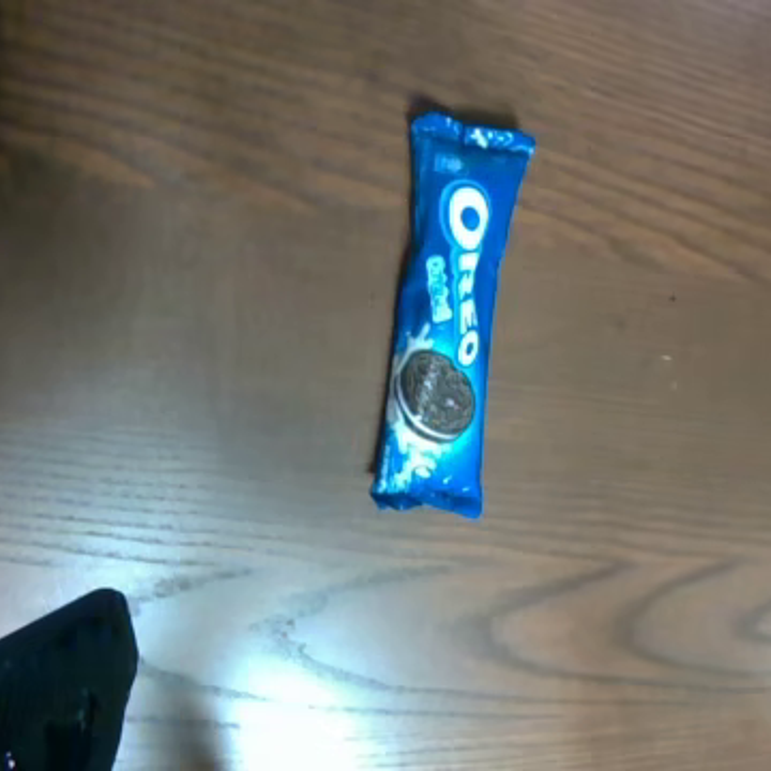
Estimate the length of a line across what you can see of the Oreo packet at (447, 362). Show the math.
Real size ≈ 19.2 cm
Endpoints: (431, 504), (474, 127)
Size in pixels = sqrt((474 - 431)^2 + (504 - 127)^2) = 379 px
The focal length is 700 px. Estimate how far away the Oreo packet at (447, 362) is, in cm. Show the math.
Depth = focal length * real size / size in pixels = 700 * 19.2 / 379 = 35.5 cm
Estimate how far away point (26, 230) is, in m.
0.306
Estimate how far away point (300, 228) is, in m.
0.344
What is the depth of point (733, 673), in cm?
46.1
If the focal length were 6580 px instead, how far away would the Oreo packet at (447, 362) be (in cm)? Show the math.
Depth = focal length * real size / size in pixels = 6580 * 19.2 / 379 = 333.3 cm
